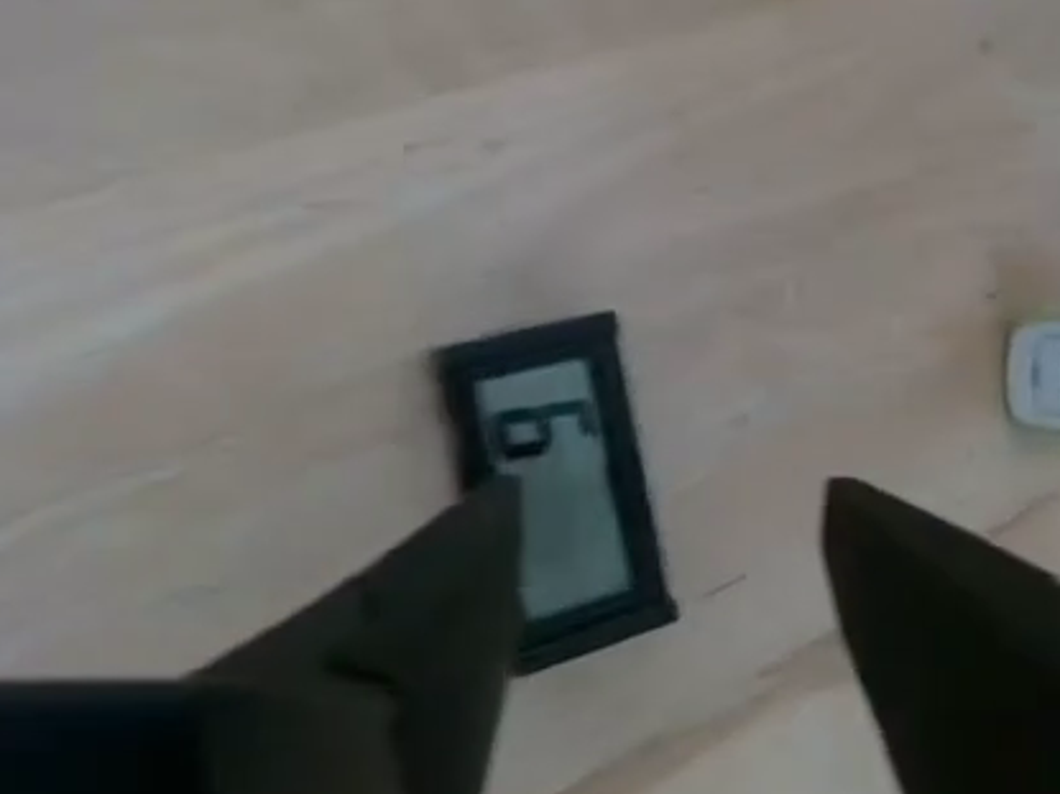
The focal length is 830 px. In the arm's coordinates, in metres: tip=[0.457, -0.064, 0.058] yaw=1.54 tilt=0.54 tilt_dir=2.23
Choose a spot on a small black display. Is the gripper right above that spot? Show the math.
Small black display: pixel (555, 488)
Where the gripper would land: (551, 466)
Gap right in the picture ≈ 0.001 m
Gap up in the picture ≈ -0.005 m
Picture right, in the arm's axes = (cos(yaw), sin(yaw)) = (cos(1.54), sin(1.54)) = (0.031, 1.000)
Picture up, in the arm's axes = (-sin(yaw), cos(yaw)) = (-1.000, 0.031)
Move = gap right × picture right + gap up × picture up = 0.001 × (0.031, 1.000) + (-0.005) × (-1.000, 0.031) = (0.005, 0.001) m
New position = tip + move = (0.457, -0.064) + (0.005, 0.001) = (0.462, -0.063) m
Distance to move = √(0.005² + 0.001²) = 0.005 m
Lined up (within 0.02 m)? 0.005 < 0.02, so yes
